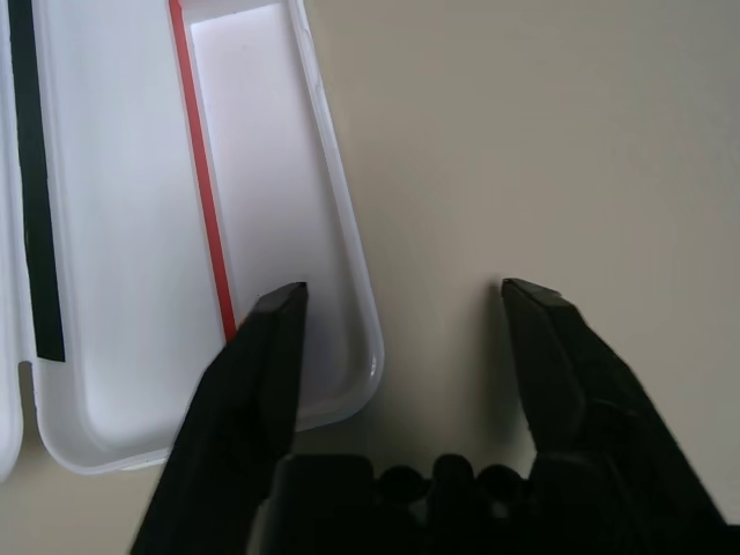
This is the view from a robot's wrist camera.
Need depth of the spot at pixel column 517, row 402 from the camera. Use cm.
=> approximately 11.8 centimeters
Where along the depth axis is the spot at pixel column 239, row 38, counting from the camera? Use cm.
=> approximately 14.6 centimeters
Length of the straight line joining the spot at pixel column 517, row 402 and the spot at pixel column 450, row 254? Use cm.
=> approximately 4.3 centimeters
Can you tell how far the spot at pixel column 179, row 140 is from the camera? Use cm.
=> approximately 13.9 centimeters
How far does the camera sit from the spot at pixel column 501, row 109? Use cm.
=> approximately 13.2 centimeters
